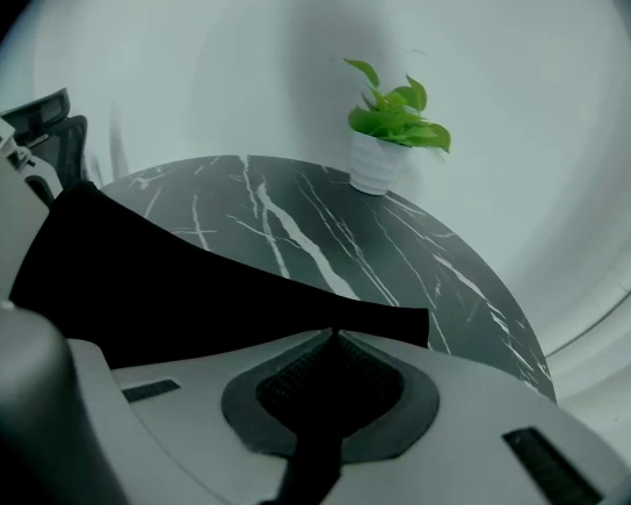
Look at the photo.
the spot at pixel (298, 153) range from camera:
15.2 in
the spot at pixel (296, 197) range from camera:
9.9 in
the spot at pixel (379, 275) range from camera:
6.3 in
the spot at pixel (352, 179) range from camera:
12.2 in
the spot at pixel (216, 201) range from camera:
8.7 in
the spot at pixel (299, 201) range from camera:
9.7 in
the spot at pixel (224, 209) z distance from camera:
8.3 in
